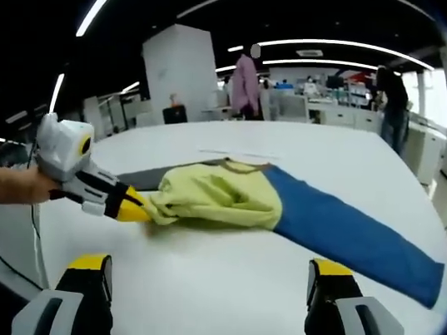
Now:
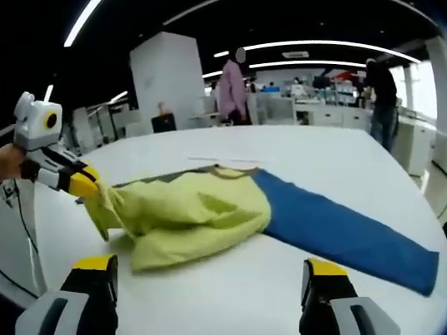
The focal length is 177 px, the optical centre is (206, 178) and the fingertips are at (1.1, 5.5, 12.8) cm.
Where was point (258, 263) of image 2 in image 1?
[266, 261]
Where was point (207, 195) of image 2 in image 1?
[218, 189]
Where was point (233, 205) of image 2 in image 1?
[244, 200]
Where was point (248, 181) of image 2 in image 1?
[259, 177]
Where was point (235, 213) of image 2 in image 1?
[246, 208]
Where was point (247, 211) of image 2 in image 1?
[258, 207]
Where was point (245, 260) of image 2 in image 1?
[254, 258]
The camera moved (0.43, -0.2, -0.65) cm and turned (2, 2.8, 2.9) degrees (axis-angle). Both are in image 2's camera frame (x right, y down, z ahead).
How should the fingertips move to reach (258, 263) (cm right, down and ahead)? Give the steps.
In image 1: (266, 261)
Lens distortion: too large to triangulate
Depth ≈ 18.9 cm
Right of the camera ≈ 6.2 cm
Down from the camera ≈ 10.2 cm
From the fingertips = (right, down, depth) − fingertips = (6.2, 10.2, 18.9) − (1.1, 5.5, 12.8) = (5.1, 4.7, 6.1) cm
Is that point where the fingertips would close? no
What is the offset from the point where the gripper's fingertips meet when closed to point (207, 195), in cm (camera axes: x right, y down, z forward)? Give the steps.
In image 1: (218, 189)
Lens distortion: small
Without the rotation = (218, 189) rotated by (-2, -2.8, -2.9) degrees = (210, 195)
Parallax in x = 210 − 207 = 3 px, too small to triangulate
Depth ≈ 28.8 cm
Right of the camera = (x − centre x) × depth / focal length = (207 − 206) × 28.8 / 177 = 0.2 cm
Down from the camera = (y − centre y) × depth / focal length = (195 − 178) × 28.8 / 177 = 2.8 cm
From the fingertips = (right, down, depth) − fingertips = (0.2, 2.8, 28.8) − (1.1, 5.5, 12.8) = (-0.9, -2.7, 16.0) cm
Is that point where the fingertips would close? no
